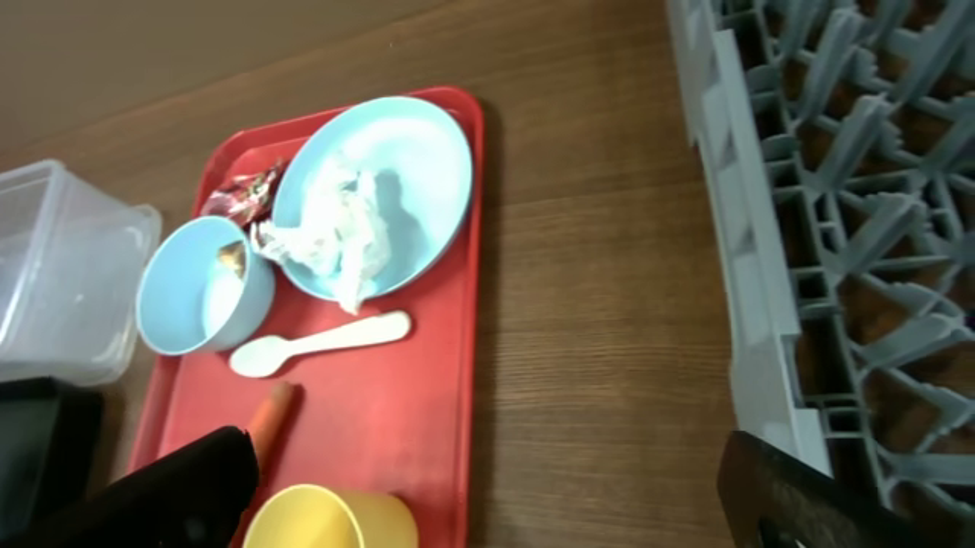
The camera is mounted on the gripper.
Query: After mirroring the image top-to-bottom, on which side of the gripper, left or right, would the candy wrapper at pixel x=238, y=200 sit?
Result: Left
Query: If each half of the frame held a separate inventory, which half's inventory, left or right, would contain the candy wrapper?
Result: Left
